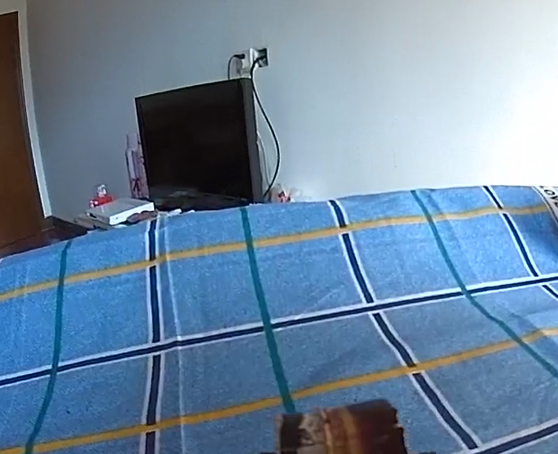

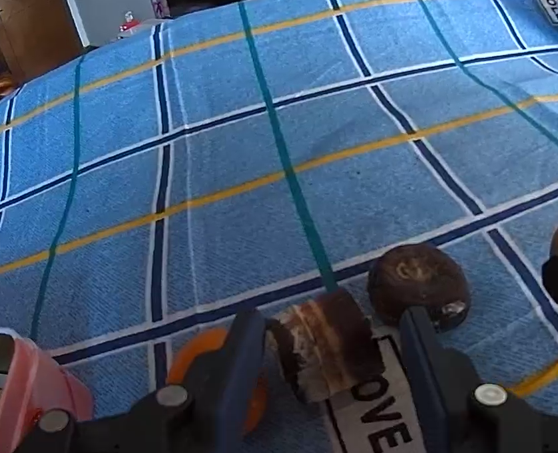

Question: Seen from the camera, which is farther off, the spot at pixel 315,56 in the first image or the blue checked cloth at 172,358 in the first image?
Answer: The spot at pixel 315,56 in the first image.

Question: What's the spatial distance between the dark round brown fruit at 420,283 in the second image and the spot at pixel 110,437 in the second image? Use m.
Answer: 0.11 meters.

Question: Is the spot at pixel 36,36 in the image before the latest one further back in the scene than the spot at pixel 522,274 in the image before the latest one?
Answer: Yes.

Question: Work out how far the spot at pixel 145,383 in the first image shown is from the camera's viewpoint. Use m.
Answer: 0.28 meters.

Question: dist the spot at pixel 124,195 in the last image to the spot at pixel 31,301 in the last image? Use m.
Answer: 0.09 meters.

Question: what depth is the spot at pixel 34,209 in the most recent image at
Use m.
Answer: 0.27 meters.

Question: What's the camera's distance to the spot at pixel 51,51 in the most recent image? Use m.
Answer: 3.43 meters.

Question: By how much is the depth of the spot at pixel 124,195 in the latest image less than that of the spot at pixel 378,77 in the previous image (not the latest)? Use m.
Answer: 1.11 meters.

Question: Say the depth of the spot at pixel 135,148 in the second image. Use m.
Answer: 0.28 meters.

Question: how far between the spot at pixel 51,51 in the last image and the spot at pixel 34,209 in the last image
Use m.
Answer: 4.23 meters.

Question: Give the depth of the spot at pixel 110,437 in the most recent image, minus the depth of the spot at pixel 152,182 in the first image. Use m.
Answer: -2.07 meters.

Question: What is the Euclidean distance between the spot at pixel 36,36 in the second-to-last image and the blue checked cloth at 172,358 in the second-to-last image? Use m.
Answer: 4.18 meters.

